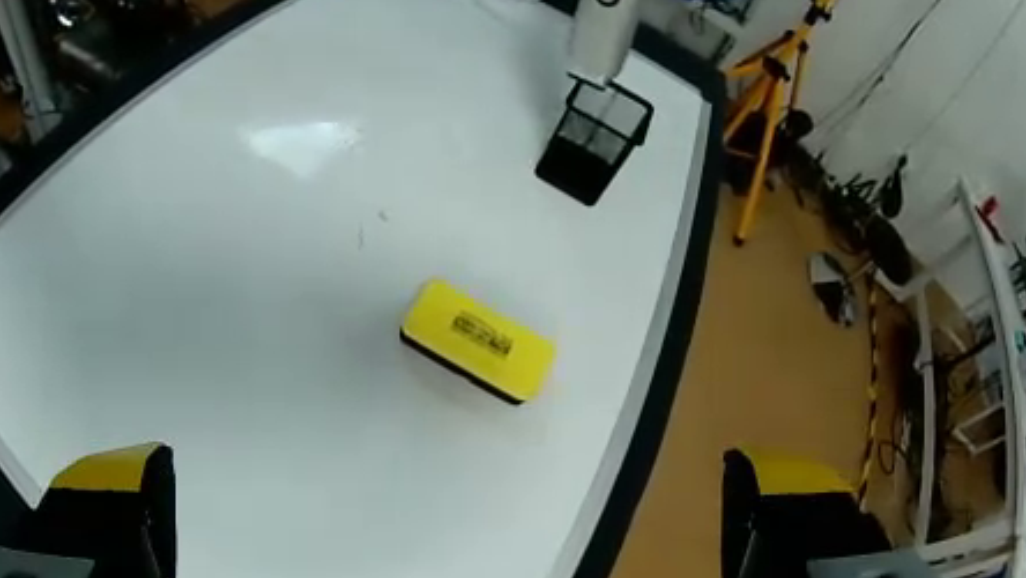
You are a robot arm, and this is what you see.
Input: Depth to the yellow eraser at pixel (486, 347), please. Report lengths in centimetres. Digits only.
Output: 34.4
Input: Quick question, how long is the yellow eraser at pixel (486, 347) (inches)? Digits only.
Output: 4.4
